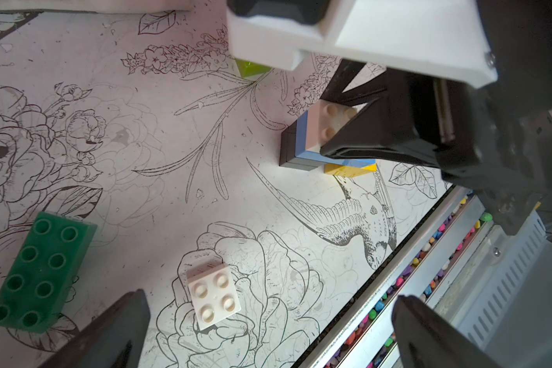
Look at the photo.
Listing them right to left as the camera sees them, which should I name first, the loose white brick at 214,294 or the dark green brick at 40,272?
the loose white brick

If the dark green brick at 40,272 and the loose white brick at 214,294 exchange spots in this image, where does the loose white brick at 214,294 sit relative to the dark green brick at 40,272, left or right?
left

